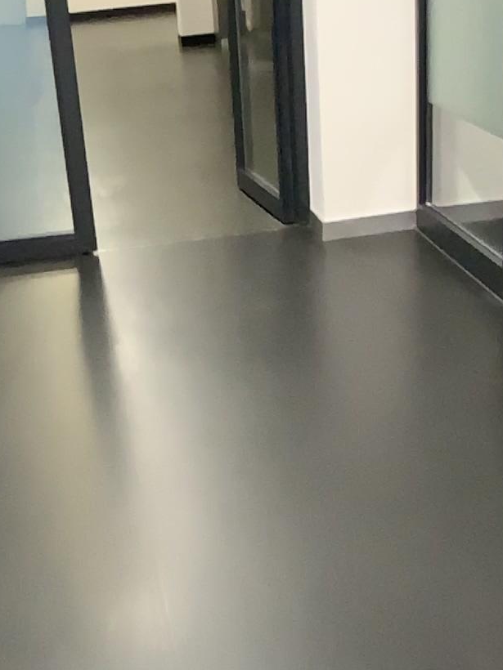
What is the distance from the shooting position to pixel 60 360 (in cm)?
428

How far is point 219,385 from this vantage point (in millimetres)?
3952

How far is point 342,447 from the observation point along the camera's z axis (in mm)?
3445

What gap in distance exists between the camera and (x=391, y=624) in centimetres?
259

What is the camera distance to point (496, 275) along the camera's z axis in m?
4.57

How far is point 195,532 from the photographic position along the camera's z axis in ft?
9.94
